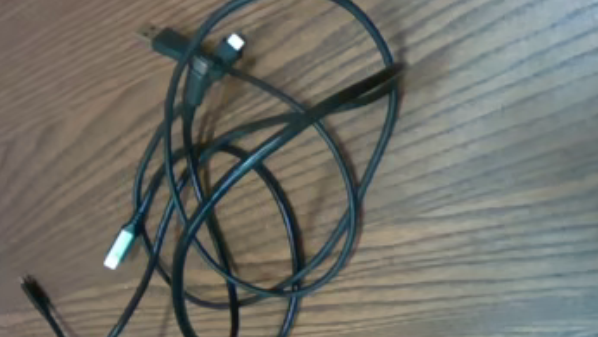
[INFO] pixel (x=31, y=175) depth (from camera) (centimetres): 44.1
[INFO] distance camera to pixel (x=190, y=38) (centimetres): 34.1
[INFO] pixel (x=120, y=114) depth estimate (centimetres): 38.3
[INFO] pixel (x=109, y=192) distance from lens (centimetres): 40.1
[INFO] lens-to-pixel (x=410, y=158) distance (centimetres): 28.1
[INFO] pixel (x=389, y=272) z-depth (centimetres): 29.8
